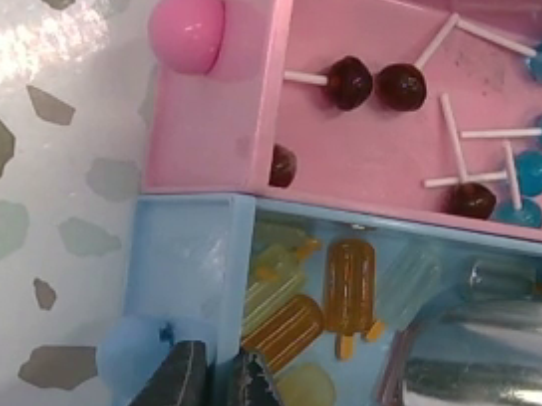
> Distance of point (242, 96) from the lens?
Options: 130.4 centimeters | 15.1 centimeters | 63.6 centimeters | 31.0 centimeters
15.1 centimeters
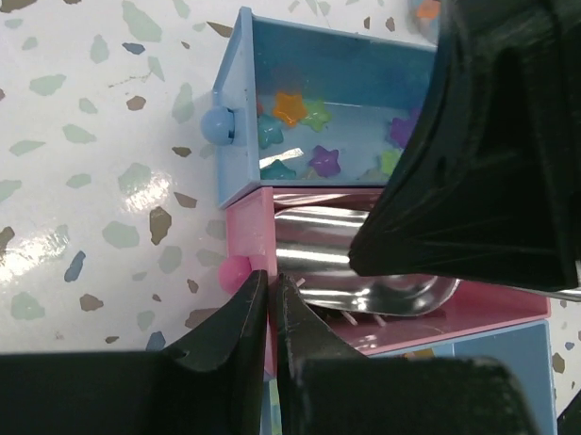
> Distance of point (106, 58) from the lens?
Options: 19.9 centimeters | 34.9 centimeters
19.9 centimeters
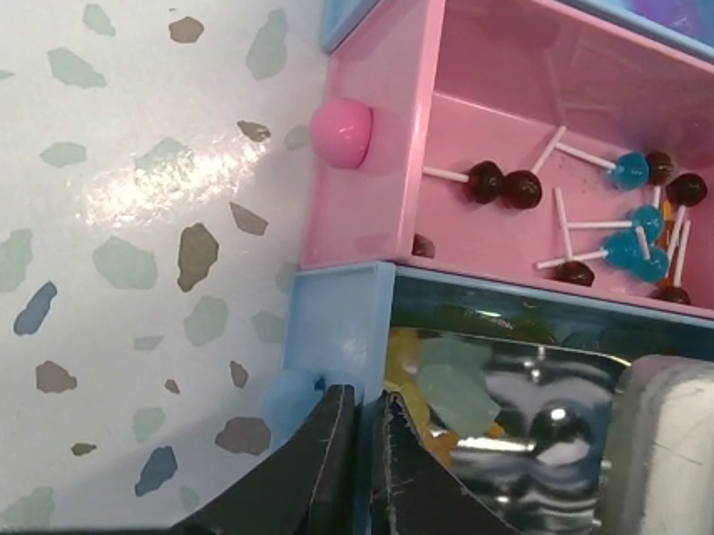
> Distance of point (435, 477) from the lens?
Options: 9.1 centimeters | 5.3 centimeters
9.1 centimeters
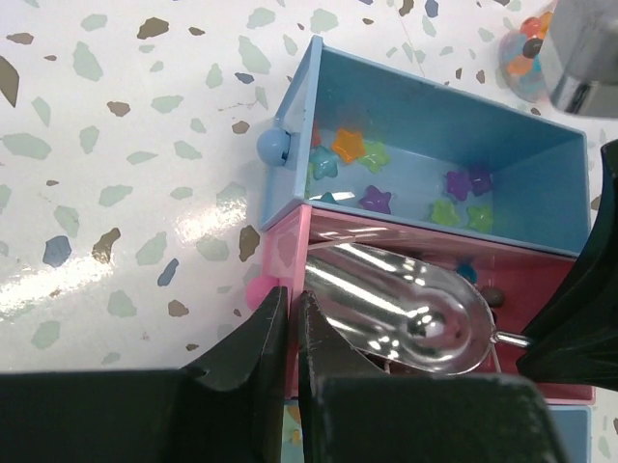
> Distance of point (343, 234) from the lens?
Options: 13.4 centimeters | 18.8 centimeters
18.8 centimeters
